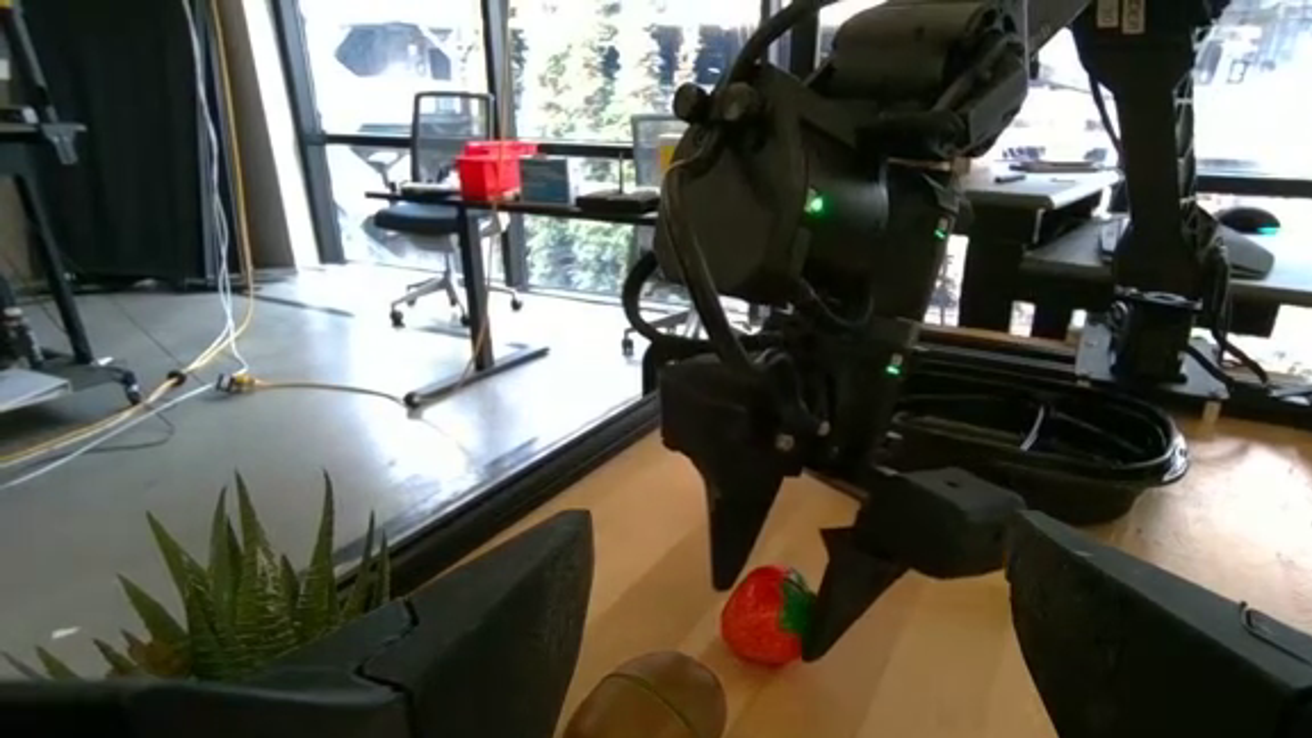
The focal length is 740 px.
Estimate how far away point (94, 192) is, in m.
3.32
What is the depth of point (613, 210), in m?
2.18
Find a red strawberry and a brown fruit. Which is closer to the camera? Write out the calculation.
Red strawberry: pixel (766, 611), depth ≈ 33.1 cm
Brown fruit: pixel (645, 727), depth ≈ 25.5 cm
Depths: 25.5 < 33.1
Closer to the camera: brown fruit
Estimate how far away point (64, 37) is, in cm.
309.7
